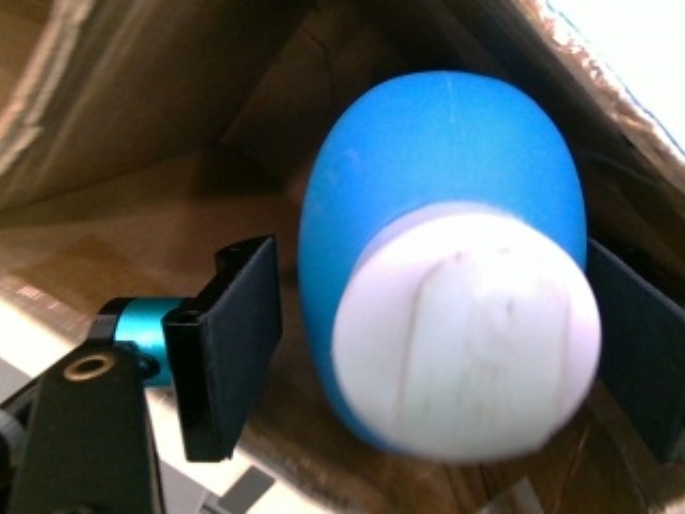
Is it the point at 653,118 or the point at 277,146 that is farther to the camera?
the point at 277,146

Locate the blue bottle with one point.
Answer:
[442, 245]

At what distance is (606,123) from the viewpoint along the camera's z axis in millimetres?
75

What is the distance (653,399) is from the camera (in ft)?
0.244

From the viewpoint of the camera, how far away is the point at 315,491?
4.06 inches

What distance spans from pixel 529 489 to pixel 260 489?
249 mm

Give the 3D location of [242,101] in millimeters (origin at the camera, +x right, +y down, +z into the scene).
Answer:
(-48, -75, 230)

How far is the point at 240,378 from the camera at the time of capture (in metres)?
0.083

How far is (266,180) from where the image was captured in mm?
234

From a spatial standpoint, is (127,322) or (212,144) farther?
(212,144)

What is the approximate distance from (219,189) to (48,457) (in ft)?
0.465

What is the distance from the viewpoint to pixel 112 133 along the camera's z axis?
0.115 metres

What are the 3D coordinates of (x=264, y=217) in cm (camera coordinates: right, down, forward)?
(-3.2, -1.6, 19.6)

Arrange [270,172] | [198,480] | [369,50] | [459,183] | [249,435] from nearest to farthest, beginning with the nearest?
[459,183] → [249,435] → [369,50] → [270,172] → [198,480]

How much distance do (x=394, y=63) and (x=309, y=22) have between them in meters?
0.045

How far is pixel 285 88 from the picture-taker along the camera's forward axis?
9.18 inches

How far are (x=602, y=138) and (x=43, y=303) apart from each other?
0.356 ft

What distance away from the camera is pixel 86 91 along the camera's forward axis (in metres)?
0.090
